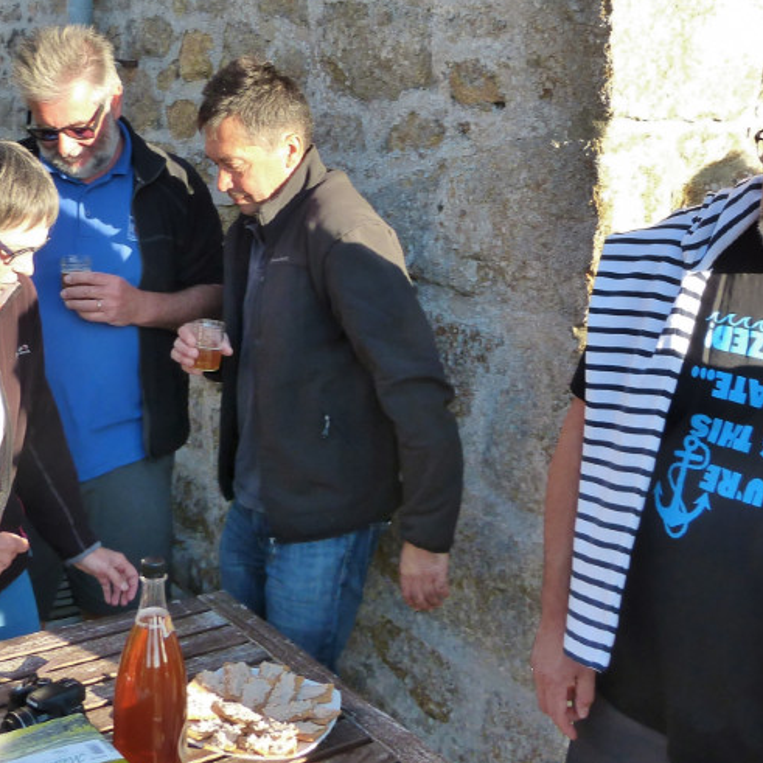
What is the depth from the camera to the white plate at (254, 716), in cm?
165.6
